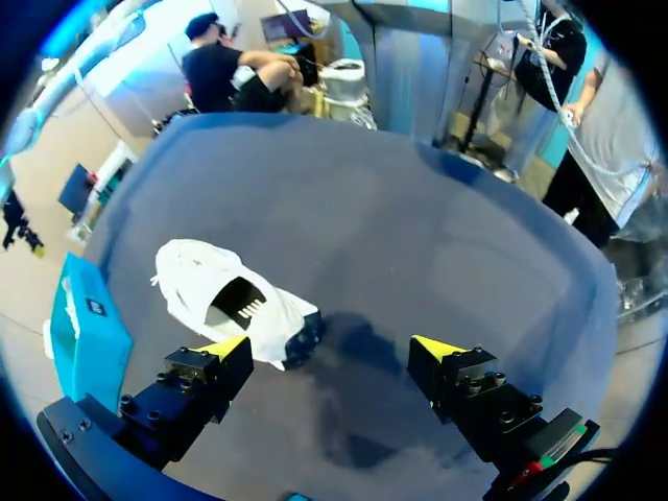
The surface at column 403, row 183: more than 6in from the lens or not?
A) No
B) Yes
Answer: B
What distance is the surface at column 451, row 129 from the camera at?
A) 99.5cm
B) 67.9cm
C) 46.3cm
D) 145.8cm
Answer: B
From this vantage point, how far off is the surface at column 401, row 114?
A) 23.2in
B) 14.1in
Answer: A
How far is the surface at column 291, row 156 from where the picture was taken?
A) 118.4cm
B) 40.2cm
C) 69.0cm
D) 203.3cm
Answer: B
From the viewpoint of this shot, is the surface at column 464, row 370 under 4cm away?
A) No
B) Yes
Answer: A
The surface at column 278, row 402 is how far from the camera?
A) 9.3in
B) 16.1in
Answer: A
